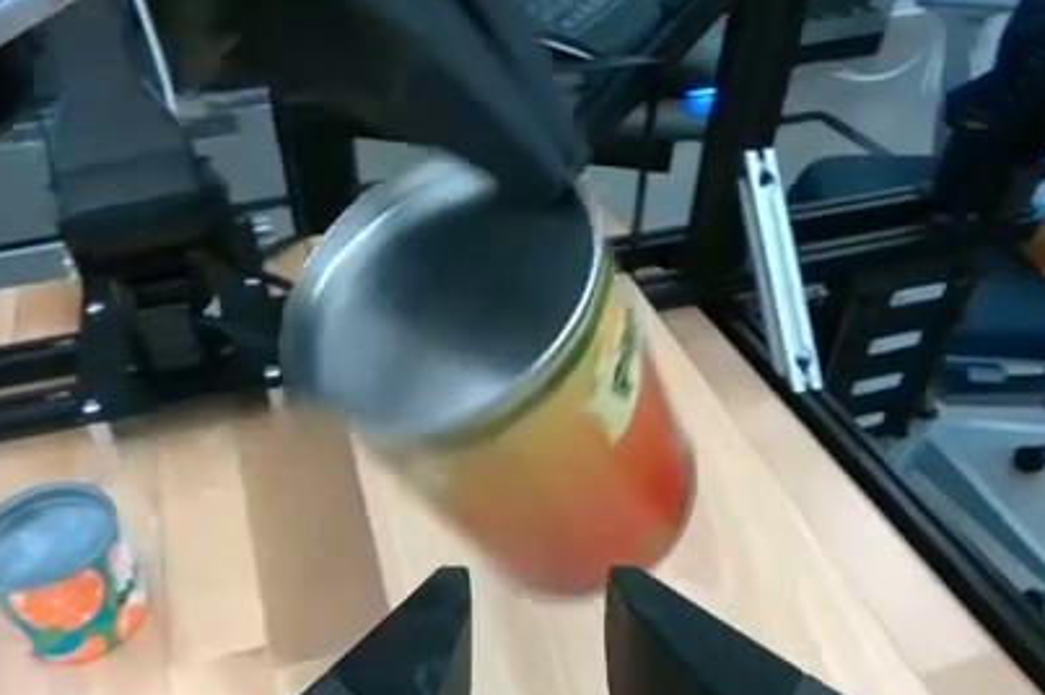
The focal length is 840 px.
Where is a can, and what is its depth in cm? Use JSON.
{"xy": [462, 338], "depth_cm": 15.8}
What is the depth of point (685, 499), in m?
0.201
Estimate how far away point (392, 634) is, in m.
0.083
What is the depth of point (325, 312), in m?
0.168
